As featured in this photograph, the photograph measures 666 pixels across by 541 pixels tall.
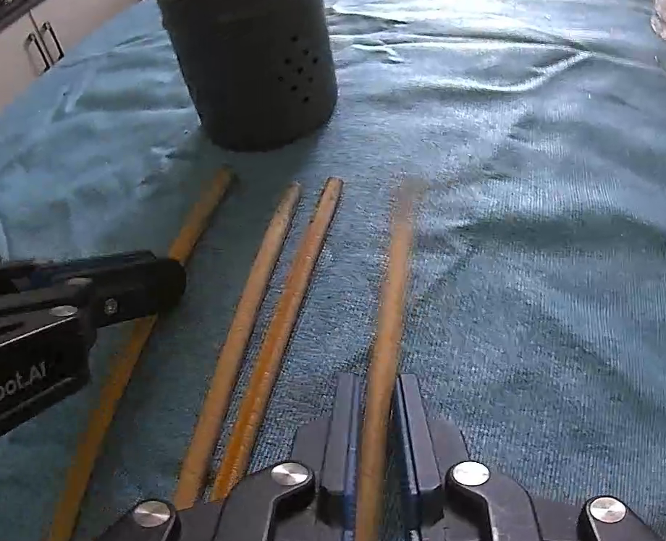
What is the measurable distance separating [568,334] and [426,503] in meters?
0.084

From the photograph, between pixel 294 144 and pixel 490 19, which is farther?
pixel 490 19

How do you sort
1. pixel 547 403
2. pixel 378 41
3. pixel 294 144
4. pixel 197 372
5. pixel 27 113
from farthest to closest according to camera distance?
pixel 27 113 → pixel 378 41 → pixel 294 144 → pixel 197 372 → pixel 547 403

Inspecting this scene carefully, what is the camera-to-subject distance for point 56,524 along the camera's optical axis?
0.370 feet

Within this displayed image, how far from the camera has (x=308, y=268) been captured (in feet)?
0.524

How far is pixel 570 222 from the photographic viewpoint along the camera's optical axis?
0.155 metres

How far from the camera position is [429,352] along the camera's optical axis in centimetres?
13.5

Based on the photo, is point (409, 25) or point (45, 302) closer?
point (45, 302)

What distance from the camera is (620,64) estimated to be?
22.3cm

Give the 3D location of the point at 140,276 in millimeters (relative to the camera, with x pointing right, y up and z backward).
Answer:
(-66, -2, -142)

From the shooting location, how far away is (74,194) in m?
0.221

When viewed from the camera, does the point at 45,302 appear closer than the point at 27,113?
Yes

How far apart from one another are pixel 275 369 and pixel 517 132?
153mm

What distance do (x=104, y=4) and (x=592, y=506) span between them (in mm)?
1440

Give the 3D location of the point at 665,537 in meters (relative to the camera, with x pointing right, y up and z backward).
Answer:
(0.093, -0.077, -0.083)

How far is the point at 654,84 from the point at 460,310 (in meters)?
0.215

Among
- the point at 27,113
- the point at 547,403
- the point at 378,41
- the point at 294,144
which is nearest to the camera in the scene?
the point at 547,403

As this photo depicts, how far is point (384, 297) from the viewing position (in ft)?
0.485

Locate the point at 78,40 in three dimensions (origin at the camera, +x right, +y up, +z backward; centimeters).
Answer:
(-71.9, 63.2, -96.5)

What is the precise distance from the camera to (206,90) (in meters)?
0.188

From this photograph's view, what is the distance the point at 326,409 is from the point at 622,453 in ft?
0.300

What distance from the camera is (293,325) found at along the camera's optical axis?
148 millimetres

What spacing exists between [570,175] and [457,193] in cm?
5.3
